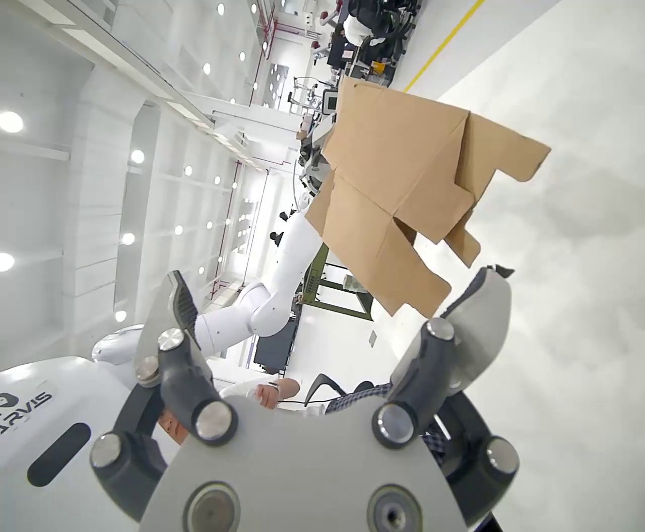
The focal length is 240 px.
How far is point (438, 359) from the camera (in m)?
0.07
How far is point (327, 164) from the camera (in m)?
0.34
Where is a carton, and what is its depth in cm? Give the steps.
Position in the image: (413, 165)
Edges: (368, 291), (451, 106)
Apparent size = √((451 - 368)² + (291 - 106)²) = 203 px
Real size ≈ 15.1 cm
Distance = focal length · real size / apparent size = 240 · 15.1 / 203 = 17.9 cm
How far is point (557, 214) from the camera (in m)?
0.23
